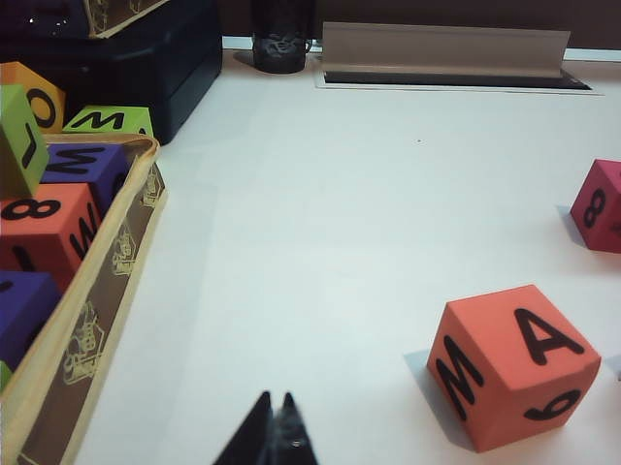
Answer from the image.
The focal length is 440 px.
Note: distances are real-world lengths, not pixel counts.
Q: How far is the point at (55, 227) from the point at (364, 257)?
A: 19 cm
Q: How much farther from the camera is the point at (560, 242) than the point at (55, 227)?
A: 10 cm
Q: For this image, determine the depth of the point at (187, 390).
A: 23 cm
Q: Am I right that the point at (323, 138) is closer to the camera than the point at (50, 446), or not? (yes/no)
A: No
